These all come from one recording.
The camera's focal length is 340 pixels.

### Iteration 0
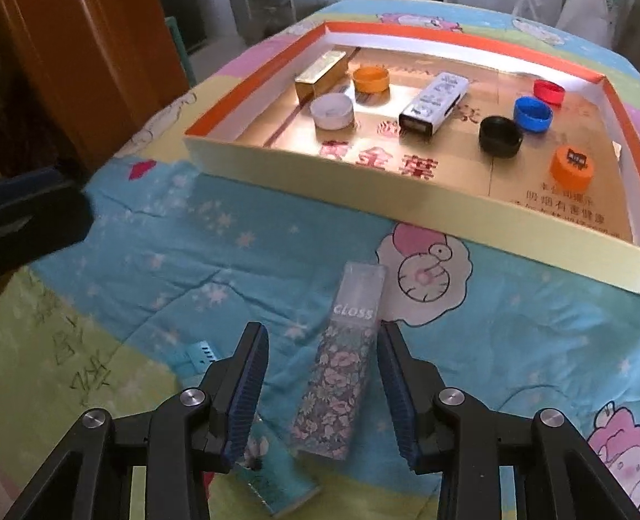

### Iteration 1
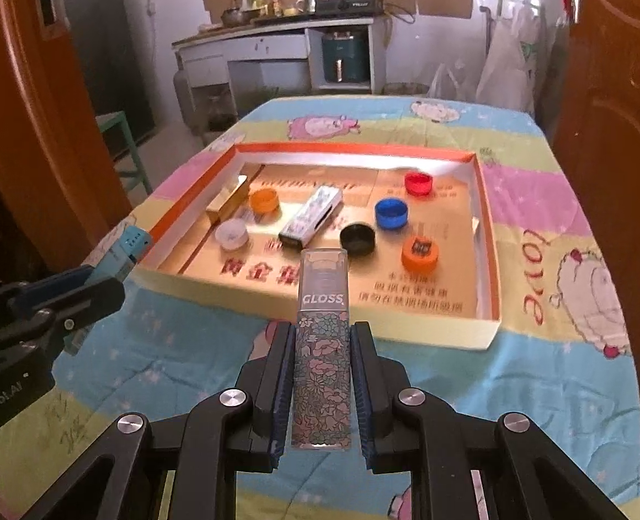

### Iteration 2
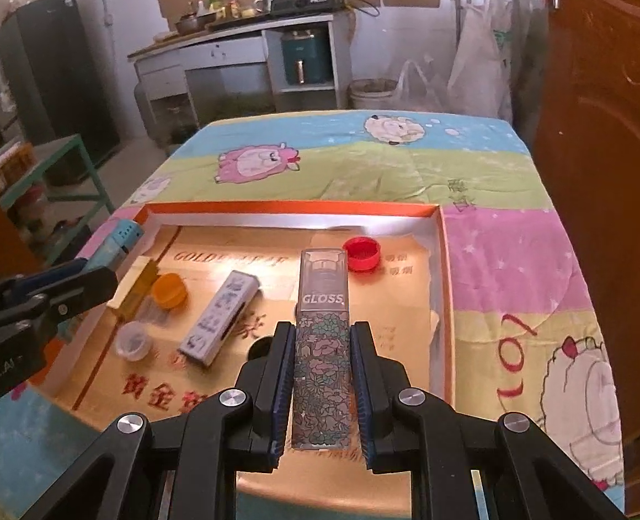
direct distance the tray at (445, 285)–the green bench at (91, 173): 170.2cm.
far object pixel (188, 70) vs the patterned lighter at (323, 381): Pixel (188, 70).
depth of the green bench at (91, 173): 134.7cm.
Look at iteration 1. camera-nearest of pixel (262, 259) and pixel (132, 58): Pixel (262, 259).
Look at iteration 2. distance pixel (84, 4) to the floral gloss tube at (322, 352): 316.9cm.
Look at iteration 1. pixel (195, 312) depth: 26.0cm.
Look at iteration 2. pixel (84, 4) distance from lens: 162.1cm.
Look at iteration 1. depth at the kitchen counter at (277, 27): 139.9cm.
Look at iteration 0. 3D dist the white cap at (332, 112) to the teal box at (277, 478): 21.5cm.
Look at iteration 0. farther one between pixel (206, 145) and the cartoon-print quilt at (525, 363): Pixel (206, 145).
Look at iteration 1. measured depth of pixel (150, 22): 200.0cm.
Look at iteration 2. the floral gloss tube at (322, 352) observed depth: 11.4cm.
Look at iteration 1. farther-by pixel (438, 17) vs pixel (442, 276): 125.6cm.
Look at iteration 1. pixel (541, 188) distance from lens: 33.6cm.
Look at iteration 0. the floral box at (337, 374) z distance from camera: 11.7cm.
